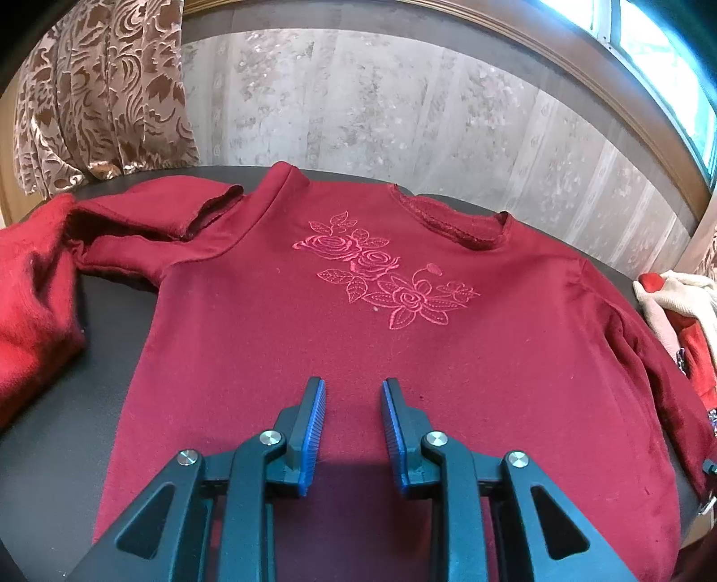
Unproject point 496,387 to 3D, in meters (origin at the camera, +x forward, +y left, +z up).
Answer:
(0.132, -0.079, -0.044)

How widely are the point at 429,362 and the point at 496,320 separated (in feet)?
0.201

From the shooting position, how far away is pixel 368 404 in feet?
0.403

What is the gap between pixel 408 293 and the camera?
0.175 m

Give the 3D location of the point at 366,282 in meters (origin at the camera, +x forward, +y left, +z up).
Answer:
(0.177, -0.009, 0.016)

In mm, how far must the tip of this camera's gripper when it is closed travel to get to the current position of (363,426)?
24

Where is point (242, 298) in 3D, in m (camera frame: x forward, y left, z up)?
(0.156, 0.065, 0.006)

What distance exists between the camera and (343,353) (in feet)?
0.459

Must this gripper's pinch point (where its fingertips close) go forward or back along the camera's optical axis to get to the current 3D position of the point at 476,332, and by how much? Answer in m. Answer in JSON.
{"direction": "forward", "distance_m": 0.026}

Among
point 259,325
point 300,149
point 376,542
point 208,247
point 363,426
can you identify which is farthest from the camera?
point 300,149

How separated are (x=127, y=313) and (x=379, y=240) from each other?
0.201m

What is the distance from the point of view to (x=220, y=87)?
12.20 inches

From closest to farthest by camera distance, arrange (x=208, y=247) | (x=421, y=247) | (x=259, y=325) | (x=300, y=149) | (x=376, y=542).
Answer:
1. (x=376, y=542)
2. (x=259, y=325)
3. (x=208, y=247)
4. (x=421, y=247)
5. (x=300, y=149)

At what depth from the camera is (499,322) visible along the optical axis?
16.2 cm

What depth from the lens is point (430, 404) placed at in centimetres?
12.4

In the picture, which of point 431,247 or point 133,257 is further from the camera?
point 431,247

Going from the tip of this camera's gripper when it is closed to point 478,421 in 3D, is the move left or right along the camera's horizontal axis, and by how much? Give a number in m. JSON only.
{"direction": "right", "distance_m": 0.064}

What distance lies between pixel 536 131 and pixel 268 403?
1.690 ft

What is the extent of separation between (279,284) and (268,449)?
0.371 feet

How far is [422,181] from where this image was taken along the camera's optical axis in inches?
16.29

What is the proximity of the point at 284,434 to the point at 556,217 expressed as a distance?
572 mm

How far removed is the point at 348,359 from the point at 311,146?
0.390 meters

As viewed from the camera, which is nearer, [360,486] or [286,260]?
[360,486]

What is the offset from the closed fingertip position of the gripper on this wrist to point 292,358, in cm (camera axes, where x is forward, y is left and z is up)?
(0.4, 2.9, 0.9)

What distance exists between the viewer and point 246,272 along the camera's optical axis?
171mm

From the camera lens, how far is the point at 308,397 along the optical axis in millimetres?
101

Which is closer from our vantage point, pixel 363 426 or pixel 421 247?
pixel 363 426
